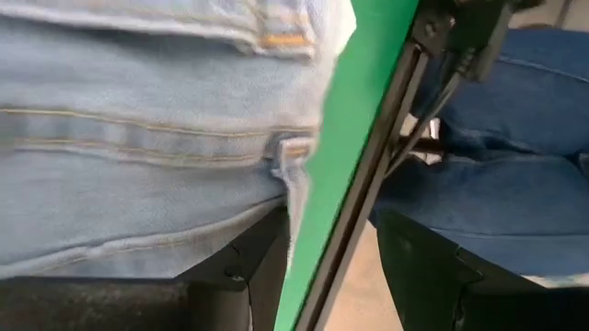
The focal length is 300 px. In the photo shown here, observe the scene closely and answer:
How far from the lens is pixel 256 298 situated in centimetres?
6.4

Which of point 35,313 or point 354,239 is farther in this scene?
point 354,239

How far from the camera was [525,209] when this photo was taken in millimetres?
444

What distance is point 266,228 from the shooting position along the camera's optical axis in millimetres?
84

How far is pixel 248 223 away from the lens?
113mm

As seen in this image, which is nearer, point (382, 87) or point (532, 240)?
point (382, 87)

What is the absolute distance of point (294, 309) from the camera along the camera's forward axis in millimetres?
158

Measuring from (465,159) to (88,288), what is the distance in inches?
20.68

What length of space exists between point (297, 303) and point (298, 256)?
1.10 inches

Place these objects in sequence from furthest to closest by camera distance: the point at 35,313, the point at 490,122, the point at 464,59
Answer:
1. the point at 490,122
2. the point at 464,59
3. the point at 35,313

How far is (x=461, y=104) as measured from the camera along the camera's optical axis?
441 mm

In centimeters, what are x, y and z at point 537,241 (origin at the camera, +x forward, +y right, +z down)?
(45.4, 37.1, 11.2)

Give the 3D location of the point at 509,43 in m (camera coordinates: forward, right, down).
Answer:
(0.409, 0.295, -0.173)

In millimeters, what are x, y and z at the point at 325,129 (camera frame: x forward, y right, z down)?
(146, 14, -19)

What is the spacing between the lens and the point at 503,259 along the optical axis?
1.562 ft

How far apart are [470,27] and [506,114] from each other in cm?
37.1

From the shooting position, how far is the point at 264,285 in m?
0.071

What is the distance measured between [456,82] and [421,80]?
0.026 meters

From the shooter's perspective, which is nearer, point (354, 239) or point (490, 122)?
point (354, 239)

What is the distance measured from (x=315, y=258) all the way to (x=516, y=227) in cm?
43.3

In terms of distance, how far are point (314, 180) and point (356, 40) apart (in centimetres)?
7.2

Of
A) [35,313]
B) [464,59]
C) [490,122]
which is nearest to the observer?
[35,313]

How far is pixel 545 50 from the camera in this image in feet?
1.371
